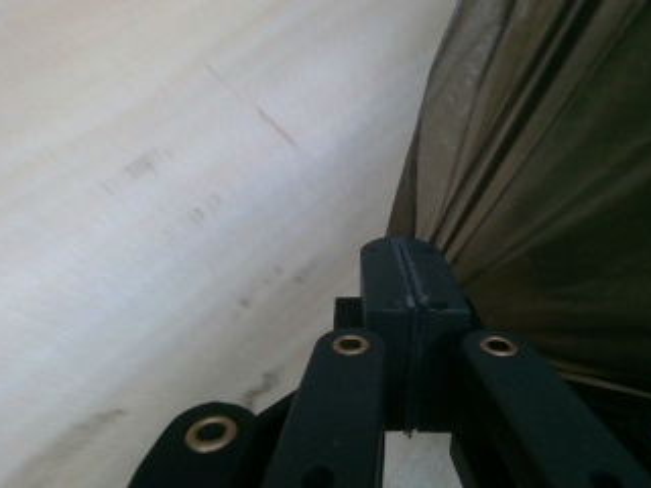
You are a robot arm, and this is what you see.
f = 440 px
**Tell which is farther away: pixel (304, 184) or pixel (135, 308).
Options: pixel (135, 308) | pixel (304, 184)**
pixel (304, 184)

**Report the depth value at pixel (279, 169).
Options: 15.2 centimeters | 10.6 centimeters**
15.2 centimeters

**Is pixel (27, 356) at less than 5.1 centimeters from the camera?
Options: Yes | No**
No

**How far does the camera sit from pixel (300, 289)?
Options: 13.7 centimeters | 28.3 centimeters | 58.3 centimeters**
13.7 centimeters

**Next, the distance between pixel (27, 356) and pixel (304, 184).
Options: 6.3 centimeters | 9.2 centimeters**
9.2 centimeters

